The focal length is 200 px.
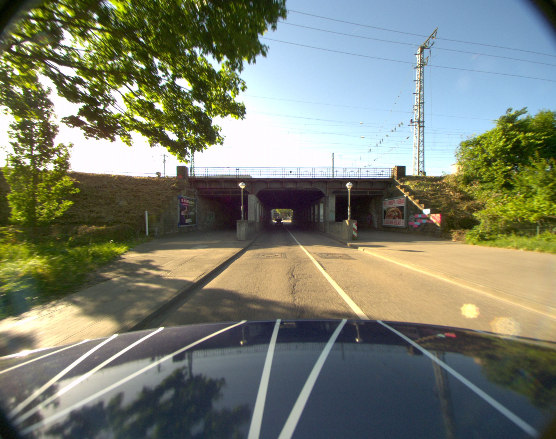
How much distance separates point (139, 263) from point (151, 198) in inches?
433

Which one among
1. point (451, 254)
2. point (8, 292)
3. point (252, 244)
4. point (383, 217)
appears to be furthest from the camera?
point (383, 217)

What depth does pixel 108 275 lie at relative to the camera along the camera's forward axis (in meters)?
5.55

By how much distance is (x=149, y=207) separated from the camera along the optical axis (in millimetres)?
14903

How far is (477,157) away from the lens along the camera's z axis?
15875mm

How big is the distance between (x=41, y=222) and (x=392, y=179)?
26034 millimetres

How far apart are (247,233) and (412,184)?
15.8 m

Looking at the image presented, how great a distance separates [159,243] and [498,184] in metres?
24.5

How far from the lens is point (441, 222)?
13.5 m

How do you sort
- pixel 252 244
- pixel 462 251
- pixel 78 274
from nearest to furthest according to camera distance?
pixel 78 274
pixel 462 251
pixel 252 244

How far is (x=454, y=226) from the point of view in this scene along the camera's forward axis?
1333 centimetres

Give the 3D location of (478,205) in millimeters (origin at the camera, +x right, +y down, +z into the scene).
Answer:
(14719, -1164, 14397)

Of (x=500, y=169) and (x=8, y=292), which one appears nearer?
(x=8, y=292)

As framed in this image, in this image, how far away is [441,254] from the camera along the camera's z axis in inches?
325

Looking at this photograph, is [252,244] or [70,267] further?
[252,244]

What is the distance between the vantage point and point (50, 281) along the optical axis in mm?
4206

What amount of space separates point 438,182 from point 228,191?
2115cm

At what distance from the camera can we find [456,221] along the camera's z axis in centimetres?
1344

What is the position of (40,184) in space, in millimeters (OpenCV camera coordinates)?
(-10820, -1689, 8863)

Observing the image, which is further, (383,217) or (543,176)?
(383,217)

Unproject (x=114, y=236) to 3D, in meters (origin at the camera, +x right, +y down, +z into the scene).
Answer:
(-9.01, 0.83, 10.68)

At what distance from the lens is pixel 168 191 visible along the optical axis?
1728 centimetres

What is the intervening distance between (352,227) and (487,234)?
23.5 ft
